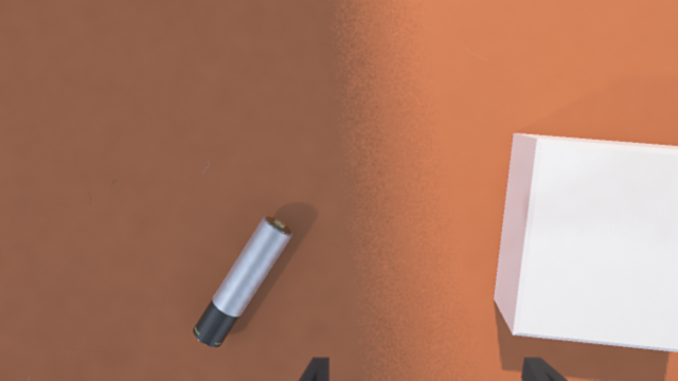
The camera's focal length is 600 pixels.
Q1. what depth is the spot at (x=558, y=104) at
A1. 17.8 cm from the camera.

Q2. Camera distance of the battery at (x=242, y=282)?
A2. Around 18.4 cm.

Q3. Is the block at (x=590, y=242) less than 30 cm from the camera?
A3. yes

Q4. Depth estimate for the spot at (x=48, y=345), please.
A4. That's 20.4 cm.

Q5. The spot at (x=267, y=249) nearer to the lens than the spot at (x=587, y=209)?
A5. no

